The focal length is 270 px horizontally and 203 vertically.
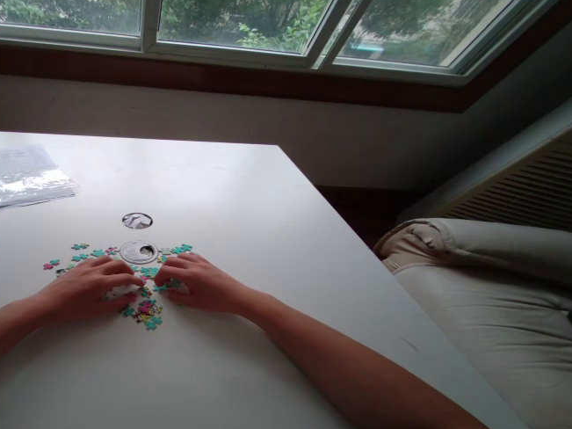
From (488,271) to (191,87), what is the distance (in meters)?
1.676

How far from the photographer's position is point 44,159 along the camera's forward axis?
530mm

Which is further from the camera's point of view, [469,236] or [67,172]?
[469,236]

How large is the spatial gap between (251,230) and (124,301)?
32.4 cm

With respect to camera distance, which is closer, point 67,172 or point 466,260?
point 67,172

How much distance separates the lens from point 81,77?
105.2 cm

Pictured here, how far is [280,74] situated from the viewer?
56.40 inches

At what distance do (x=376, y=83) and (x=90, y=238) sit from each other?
1.657 meters

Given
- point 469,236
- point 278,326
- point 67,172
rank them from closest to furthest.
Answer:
point 278,326
point 67,172
point 469,236

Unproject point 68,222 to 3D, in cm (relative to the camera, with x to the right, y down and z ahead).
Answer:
(-37.7, 0.8, 40.6)

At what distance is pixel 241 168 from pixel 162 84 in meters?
0.861

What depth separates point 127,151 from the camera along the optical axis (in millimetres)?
701

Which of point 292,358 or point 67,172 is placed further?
point 67,172

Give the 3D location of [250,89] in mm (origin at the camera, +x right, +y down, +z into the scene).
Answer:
(-173, -748, 1436)

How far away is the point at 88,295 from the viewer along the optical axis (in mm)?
267

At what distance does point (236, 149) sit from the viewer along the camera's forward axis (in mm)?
890

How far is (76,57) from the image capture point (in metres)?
1.006

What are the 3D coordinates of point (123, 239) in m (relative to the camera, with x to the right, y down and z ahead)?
(-0.267, 0.052, 0.427)

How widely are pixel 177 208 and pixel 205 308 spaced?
0.300 m

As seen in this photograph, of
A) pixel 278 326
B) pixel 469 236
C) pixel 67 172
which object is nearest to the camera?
pixel 278 326

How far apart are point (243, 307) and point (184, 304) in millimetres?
80

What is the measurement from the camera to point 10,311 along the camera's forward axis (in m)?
0.200

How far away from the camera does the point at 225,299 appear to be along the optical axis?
350 millimetres
